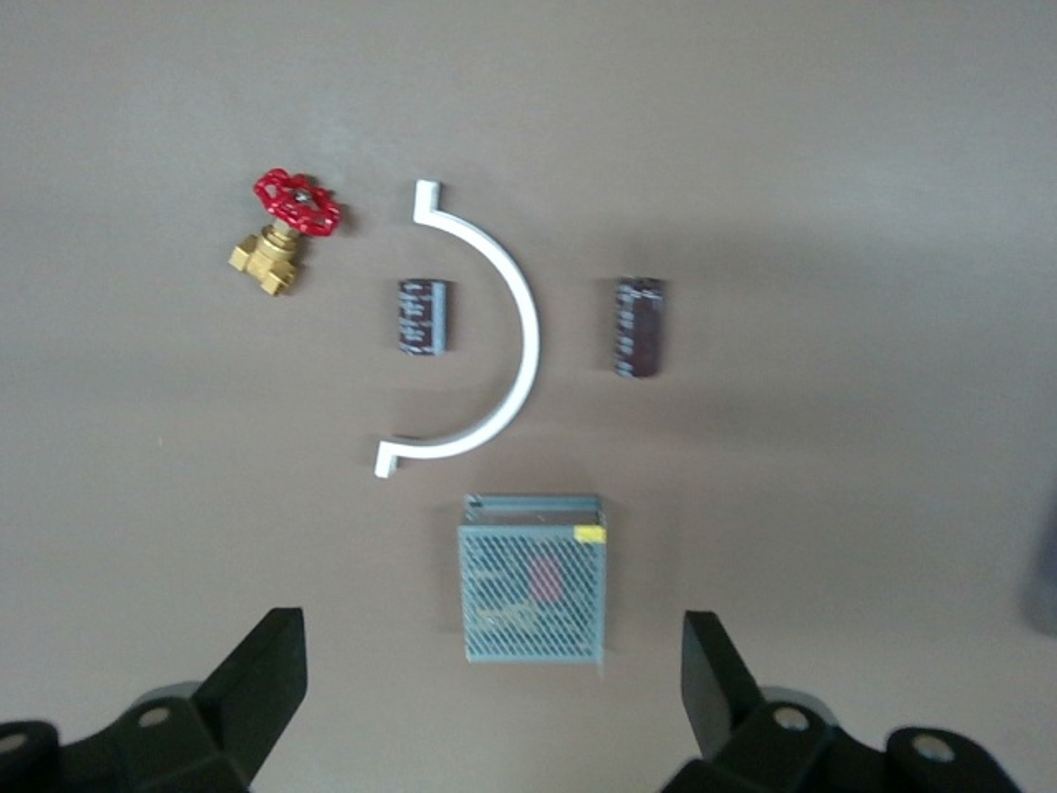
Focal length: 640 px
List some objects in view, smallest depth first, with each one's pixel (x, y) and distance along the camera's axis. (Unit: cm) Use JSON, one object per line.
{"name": "brass valve", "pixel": [298, 207], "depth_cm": 37.3}
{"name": "white curved handle", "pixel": [426, 212], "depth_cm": 38.8}
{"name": "black cylindrical capacitor", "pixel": [423, 303], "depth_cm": 40.1}
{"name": "black cylindrical capacitor", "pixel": [638, 331], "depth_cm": 40.5}
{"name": "blue metal mesh box", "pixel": [534, 567], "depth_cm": 44.0}

